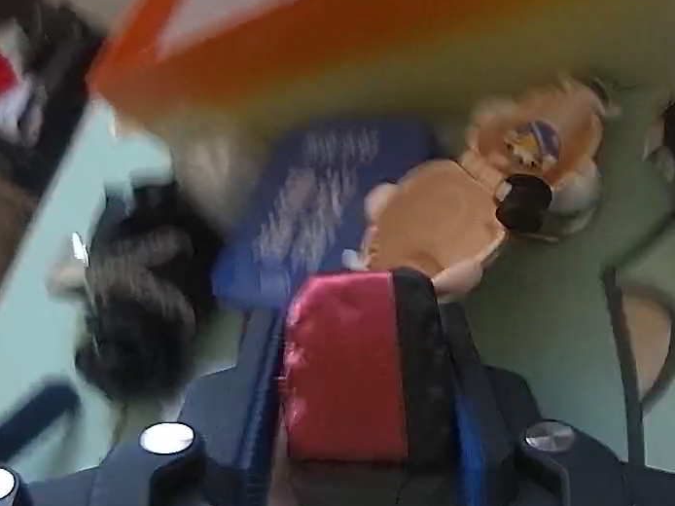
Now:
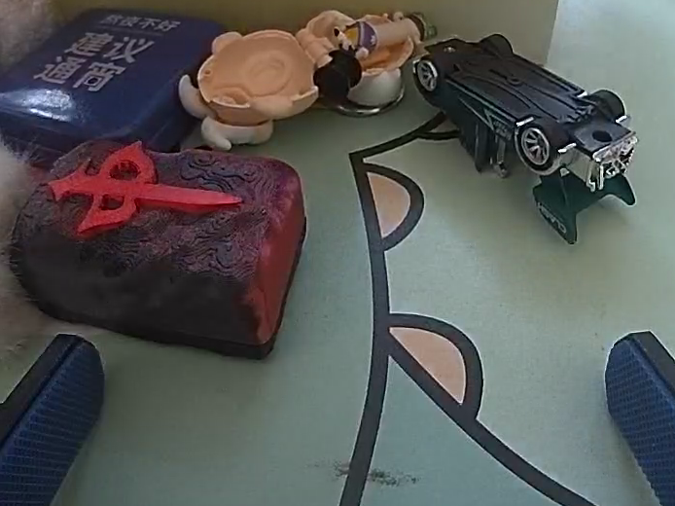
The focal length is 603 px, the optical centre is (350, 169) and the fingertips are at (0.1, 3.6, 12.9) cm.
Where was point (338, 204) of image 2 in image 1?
[589, 361]
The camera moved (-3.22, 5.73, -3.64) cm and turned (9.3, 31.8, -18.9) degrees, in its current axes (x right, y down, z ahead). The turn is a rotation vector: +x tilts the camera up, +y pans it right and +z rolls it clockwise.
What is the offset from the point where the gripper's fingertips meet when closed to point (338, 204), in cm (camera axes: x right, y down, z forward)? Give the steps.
Match in image 1: (589, 361)
Lens distortion: significant, but it mostly cancels in the depth
Without the rotation = (589, 361) rotated by (-9.3, -31.8, 18.9) degrees = (156, 483)
Disparity in y = 483 - 204 = 279 px
Pixels from centre = 483 - 169 = 314 px
Depth = (focal length * move down - pixels from centre * move ahead) / disparity = (603 * 5.73 - 314 * (-3.64)) / 279 = (3455.19 - (-1142.96)) / 279 = 4598.15 / 279 = 16.5 cm
Right of the camera = (x - centre x) * depth / focal length = (338 - 350) * 16.5 / 603 = -0.3 cm
Down from the camera = (y - centre y) * depth / focal length = (204 - 169) * 16.5 / 603 = 1.0 cm
Offset = (right, down, depth) - fingertips = (-0.3, 1.0, 16.5) - (0.1, 3.6, 12.9) = (-0.4, -2.6, 3.6) cm
Between the fingers? no
